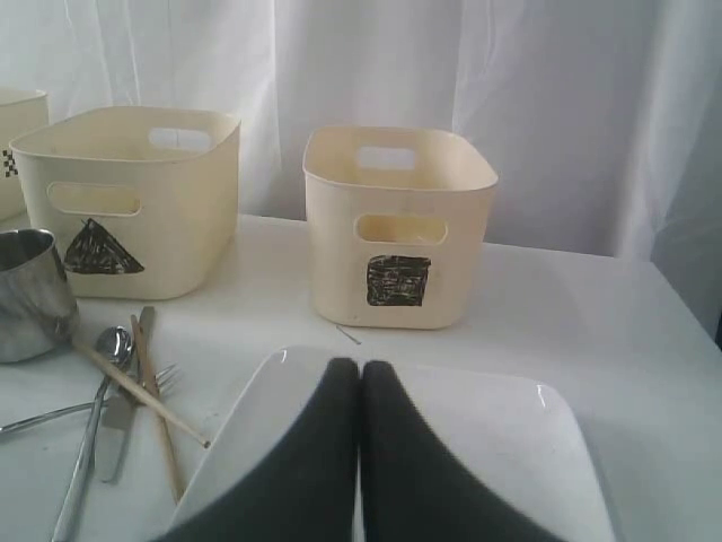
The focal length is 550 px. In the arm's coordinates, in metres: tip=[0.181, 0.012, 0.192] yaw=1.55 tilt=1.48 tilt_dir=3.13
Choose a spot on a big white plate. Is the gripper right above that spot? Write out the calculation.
Big white plate: at (495, 452)
Where the gripper would land: below the image
Gap right in the image ~ 0.102 m
Gap up in the image ~ 0.201 m
Image right, in the arm's axes = (cos(yaw), sin(yaw)) = (cos(1.55), sin(1.55)) = (0.021, 1.000)
Image up, in the arm's axes = (-sin(yaw), cos(yaw)) = (-1.000, 0.021)
Move = gap right * image right + gap up * image up = 0.102 * (0.021, 1.000) + 0.201 * (-1.000, 0.021) = (-0.199, 0.106) m
Goal = tip + move = (0.181, 0.012) + (-0.199, 0.106) = (-0.018, 0.118) m
Length of the move = sqrt((-0.199)**2 + 0.106**2) = 0.225 m
Lined up (within 0.02 m)? 0.225 >= 0.02, so no
